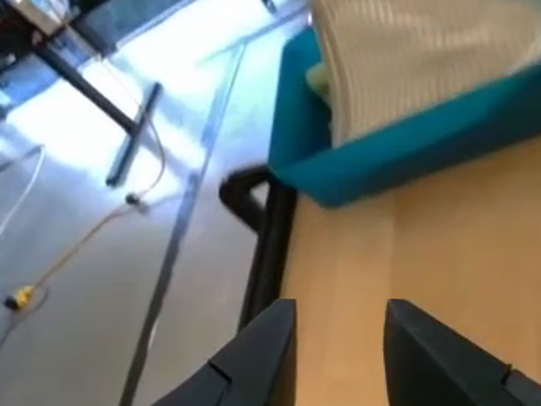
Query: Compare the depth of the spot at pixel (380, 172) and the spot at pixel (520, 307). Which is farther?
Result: The spot at pixel (380, 172).
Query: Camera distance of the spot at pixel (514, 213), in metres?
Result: 0.34 m.
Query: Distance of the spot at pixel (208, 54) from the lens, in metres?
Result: 2.99 m.
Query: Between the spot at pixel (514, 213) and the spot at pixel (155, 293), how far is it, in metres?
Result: 1.77 m.
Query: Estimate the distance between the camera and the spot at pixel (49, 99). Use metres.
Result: 4.11 m.
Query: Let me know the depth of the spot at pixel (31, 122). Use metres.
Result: 4.09 m.
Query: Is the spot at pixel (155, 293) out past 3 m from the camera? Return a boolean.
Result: False
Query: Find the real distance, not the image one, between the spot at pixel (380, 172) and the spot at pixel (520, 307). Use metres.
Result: 0.15 m.
